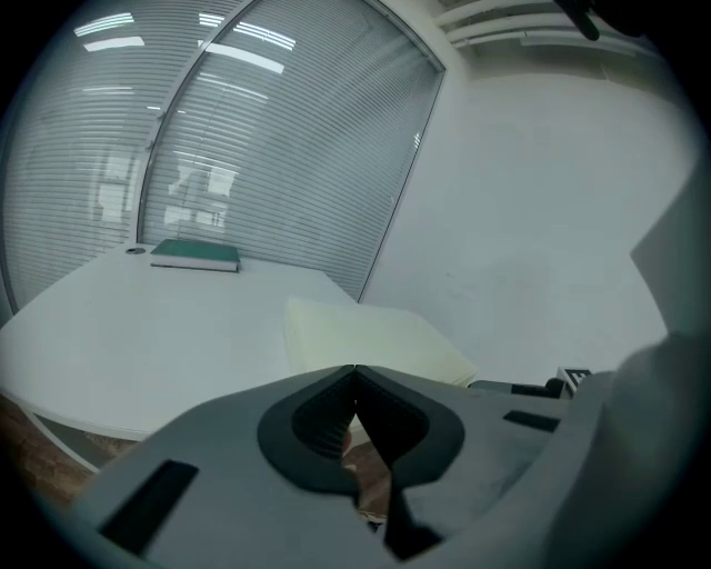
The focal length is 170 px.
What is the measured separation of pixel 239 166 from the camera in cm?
44.7

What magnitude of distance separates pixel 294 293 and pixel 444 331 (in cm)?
84.0

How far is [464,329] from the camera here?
0.815m

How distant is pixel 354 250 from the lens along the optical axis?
0.869m

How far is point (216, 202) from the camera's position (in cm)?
45.6

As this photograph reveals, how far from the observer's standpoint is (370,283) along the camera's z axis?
3.414ft

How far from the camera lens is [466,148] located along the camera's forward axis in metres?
0.712

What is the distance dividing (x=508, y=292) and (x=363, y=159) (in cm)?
95.0

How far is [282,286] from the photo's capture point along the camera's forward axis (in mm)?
486

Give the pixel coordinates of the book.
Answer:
(194, 256)

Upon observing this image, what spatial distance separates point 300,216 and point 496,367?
3.991 ft

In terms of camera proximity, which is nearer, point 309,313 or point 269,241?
point 309,313

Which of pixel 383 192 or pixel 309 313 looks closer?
pixel 309 313

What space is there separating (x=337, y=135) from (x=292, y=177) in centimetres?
27.0

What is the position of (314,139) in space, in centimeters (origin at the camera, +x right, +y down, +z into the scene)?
(-16.5, -57.8, 53.5)

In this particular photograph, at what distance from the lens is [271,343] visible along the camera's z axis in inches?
10.19

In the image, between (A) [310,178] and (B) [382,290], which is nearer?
(A) [310,178]

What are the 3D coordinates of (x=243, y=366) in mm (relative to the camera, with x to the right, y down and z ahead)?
(-156, 114, 194)
